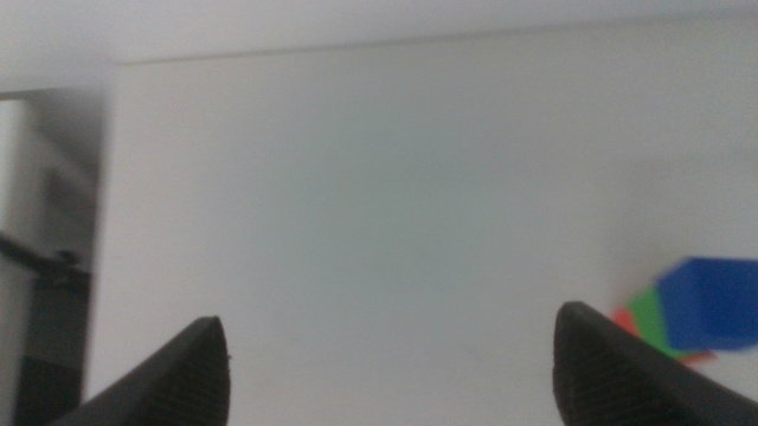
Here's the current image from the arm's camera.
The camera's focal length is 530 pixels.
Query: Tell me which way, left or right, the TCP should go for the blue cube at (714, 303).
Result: Right, judging by the image.
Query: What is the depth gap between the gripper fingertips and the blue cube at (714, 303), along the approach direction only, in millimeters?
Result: Approx. 178 mm.
